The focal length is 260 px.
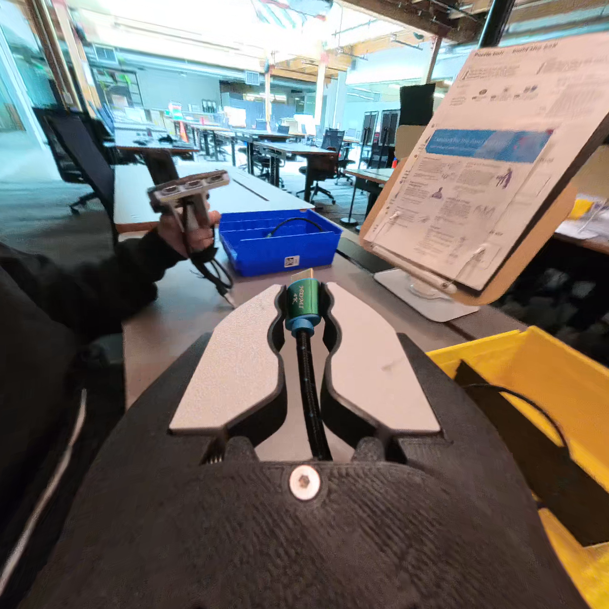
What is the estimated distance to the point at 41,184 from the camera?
3.807 m

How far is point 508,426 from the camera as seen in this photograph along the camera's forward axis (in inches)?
12.10

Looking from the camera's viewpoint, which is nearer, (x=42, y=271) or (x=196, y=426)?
(x=196, y=426)

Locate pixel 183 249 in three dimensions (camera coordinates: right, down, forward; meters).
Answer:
(-0.215, -0.098, 0.452)

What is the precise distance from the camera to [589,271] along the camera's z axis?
1.257 metres

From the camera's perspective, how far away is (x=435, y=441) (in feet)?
0.201

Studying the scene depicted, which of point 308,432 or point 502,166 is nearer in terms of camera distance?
point 308,432

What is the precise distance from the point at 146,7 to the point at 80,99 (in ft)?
6.385

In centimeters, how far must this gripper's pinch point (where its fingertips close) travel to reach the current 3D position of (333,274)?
56.3

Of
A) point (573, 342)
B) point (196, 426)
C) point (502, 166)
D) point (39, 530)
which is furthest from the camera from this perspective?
point (573, 342)

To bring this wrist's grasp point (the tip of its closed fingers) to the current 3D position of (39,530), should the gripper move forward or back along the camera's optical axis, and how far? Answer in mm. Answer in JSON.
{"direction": "forward", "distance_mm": 122}

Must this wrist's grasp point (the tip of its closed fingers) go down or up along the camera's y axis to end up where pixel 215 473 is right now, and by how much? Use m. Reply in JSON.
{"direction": "down", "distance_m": 0.042}

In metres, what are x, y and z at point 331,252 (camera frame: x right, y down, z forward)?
(0.076, -0.144, 0.714)

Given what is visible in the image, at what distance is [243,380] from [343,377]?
0.030 meters

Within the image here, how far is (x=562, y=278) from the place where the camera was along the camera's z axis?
6.082 feet

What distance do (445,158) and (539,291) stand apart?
1.935 meters

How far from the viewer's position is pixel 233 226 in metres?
0.750

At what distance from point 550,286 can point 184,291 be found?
95.97 inches

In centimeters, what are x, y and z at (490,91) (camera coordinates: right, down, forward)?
(36.0, -41.2, 49.4)

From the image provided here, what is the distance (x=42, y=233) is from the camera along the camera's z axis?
245.6 cm

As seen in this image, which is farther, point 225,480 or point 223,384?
point 223,384

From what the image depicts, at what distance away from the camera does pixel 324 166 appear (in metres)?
3.817

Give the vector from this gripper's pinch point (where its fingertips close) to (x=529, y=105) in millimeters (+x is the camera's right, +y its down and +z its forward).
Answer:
(391, -337, 299)

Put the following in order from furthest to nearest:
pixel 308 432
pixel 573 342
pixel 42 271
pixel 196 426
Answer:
1. pixel 573 342
2. pixel 42 271
3. pixel 308 432
4. pixel 196 426

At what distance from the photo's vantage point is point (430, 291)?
638 mm

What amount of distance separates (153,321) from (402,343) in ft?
1.668

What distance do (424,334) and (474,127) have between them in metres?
0.414
